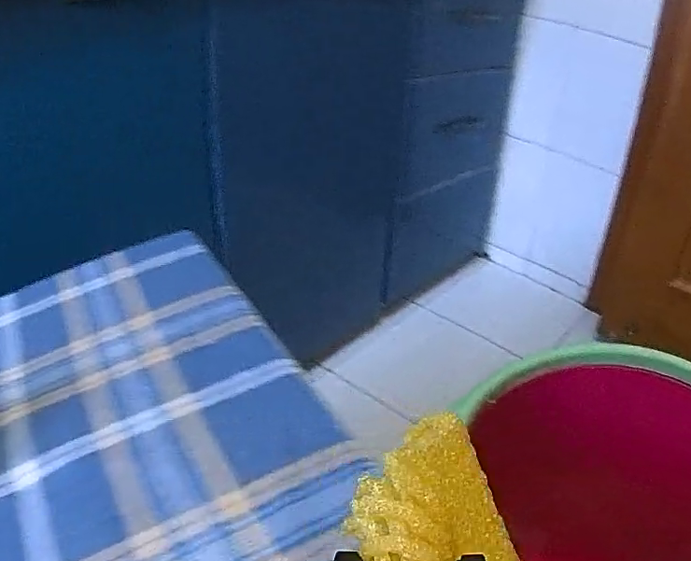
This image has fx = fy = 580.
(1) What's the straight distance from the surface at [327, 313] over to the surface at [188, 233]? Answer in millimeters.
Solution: 645 millimeters
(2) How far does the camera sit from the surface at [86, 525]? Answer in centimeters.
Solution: 21.3 centimeters
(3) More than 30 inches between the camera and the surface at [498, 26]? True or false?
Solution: true
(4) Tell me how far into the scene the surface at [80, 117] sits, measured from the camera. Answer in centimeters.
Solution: 56.6 centimeters
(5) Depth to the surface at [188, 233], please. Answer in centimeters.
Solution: 43.3 centimeters
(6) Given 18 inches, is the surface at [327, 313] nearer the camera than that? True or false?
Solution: false
